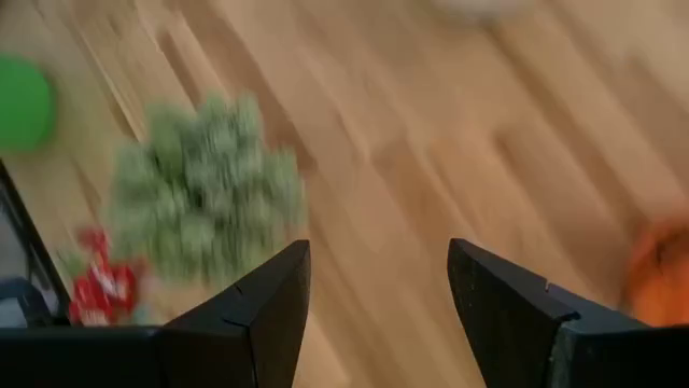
(1) Which one's further back, the surface at (600, 108) or the surface at (237, 347)?
Solution: the surface at (600, 108)
(2) Need to know if the surface at (179, 274) is further from the camera than the surface at (110, 285).
Solution: no
(3) I'm trying to tell which is farther from the camera, the surface at (440, 174) or the surface at (284, 165).
Solution: the surface at (440, 174)
(4) If I drew a straight line from the surface at (284, 165) to the surface at (110, 285), how long would it be?
Solution: 31.1 centimetres
(5) distance camera the surface at (646, 47)
Solution: 24.3 centimetres
(6) Straight-line distance, the surface at (600, 108) to the surface at (440, 174)?
Solution: 12.4 centimetres
(7) If you stretched a string from the surface at (237, 347) straight to the surface at (646, 47), how long would it be?
Solution: 32.1 centimetres
